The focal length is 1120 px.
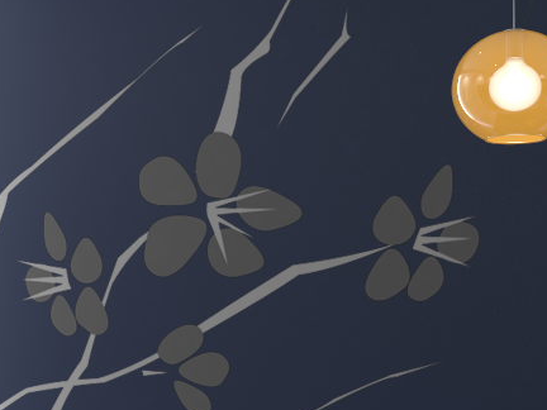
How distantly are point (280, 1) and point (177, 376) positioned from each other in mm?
1736

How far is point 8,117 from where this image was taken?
5395 mm

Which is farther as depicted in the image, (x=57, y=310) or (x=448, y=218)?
(x=57, y=310)

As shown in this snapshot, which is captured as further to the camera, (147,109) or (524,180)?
(147,109)

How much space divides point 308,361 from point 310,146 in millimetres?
944

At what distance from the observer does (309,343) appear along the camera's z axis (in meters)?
4.87

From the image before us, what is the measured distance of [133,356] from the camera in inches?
201

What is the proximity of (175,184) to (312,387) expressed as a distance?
3.66 ft

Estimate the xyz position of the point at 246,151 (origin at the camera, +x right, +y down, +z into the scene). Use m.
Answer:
(-0.12, -0.24, 5.04)

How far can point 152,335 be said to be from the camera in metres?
5.08

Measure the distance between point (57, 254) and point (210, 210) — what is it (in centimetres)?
78

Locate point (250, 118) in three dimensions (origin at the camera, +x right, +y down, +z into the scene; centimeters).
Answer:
(-10, -38, 505)

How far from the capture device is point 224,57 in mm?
5113

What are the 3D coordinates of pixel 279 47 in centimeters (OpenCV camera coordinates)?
(3, -70, 504)

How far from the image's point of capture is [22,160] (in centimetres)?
535

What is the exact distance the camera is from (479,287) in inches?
184

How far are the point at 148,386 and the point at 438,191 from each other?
1569 millimetres

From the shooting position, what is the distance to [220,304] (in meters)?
5.00

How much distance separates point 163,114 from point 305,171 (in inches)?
28.6

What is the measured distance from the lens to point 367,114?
4897 millimetres
